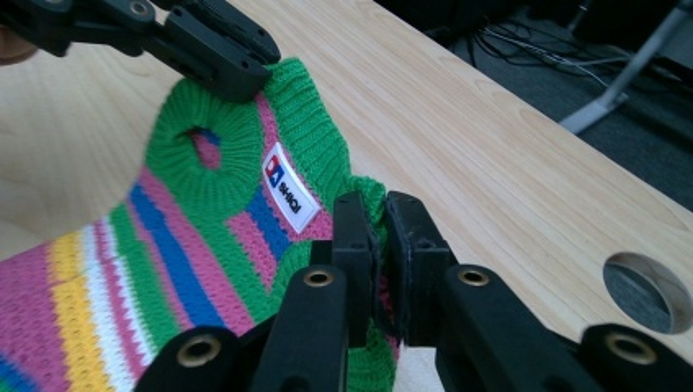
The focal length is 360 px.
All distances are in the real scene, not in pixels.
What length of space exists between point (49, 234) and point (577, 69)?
173.1 cm

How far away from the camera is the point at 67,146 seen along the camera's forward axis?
234mm

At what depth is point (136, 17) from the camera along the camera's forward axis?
0.385 feet

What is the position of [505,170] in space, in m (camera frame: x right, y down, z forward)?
(0.115, -0.018, 0.256)

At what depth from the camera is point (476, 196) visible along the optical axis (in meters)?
0.240

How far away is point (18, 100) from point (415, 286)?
32.1 centimetres

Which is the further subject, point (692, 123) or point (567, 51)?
point (567, 51)

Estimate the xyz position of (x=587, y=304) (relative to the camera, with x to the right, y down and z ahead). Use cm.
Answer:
(13.7, 6.2, 20.0)

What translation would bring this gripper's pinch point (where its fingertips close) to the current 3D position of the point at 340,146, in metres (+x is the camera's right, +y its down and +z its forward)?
(-0.011, -0.026, 0.027)

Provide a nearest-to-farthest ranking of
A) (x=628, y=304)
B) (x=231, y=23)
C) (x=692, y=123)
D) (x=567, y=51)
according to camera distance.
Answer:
(x=231, y=23) < (x=628, y=304) < (x=692, y=123) < (x=567, y=51)

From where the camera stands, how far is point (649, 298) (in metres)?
0.207

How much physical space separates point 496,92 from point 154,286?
0.968ft

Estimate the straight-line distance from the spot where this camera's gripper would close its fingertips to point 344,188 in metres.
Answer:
0.015

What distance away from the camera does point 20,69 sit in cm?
27.5

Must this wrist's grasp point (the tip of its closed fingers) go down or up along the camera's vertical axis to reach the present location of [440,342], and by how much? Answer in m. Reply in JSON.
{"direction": "down", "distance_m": 0.025}

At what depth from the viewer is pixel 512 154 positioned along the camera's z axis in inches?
10.46

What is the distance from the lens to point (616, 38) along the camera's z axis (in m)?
1.360

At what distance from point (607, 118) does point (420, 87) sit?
4.322 feet

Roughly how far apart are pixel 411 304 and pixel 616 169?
270mm

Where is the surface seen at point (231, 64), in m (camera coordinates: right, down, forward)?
(-0.044, -0.050, 0.135)

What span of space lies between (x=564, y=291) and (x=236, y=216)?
189 mm

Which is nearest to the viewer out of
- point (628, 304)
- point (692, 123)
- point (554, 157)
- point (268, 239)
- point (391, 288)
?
point (391, 288)

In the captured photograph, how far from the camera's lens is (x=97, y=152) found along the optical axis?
0.233 metres

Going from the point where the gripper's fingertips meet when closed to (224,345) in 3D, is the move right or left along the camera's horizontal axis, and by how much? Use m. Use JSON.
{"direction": "left", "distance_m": 0.028}

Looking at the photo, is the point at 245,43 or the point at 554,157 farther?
the point at 554,157

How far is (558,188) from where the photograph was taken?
0.817 ft
